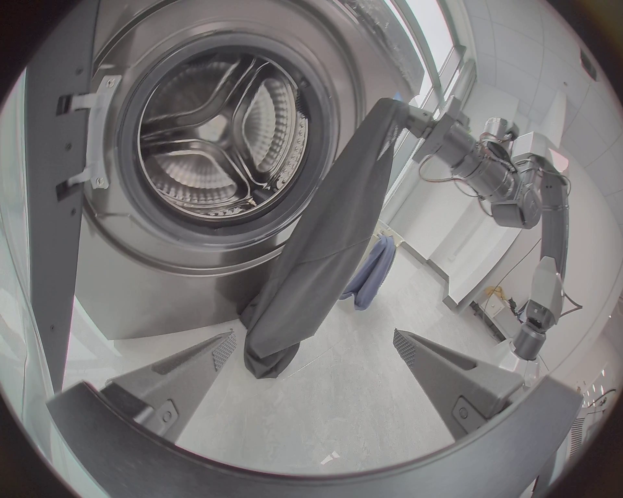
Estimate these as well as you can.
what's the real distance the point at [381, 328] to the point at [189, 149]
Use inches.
Approximately 40.4 in.
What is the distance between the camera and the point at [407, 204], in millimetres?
Approximately 1997 mm.
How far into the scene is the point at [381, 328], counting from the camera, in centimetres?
Approximately 74.7 cm.
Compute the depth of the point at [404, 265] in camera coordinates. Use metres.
Approximately 1.728 m.
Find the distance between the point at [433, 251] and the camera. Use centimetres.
Approximately 212.5 cm.
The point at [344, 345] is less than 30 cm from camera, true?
No.
